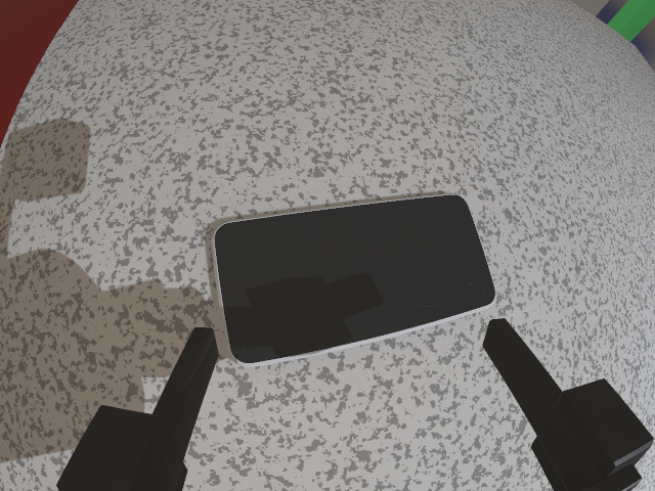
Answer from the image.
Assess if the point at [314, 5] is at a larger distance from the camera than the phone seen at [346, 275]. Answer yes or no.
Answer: yes
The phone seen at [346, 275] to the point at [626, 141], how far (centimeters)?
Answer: 43.0 cm
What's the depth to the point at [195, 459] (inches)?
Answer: 5.1 in
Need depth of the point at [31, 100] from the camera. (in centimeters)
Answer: 17.0 cm
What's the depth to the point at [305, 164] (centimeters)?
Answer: 18.9 cm
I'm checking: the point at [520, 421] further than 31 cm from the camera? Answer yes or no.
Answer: no
